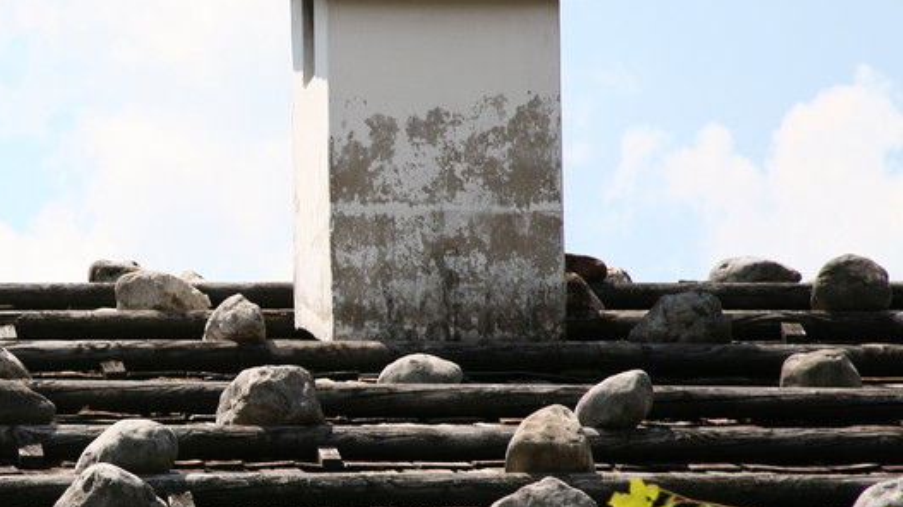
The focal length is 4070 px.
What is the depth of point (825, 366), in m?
16.687
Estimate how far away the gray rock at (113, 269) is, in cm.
1871.9
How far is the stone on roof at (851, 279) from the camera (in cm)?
1887.5
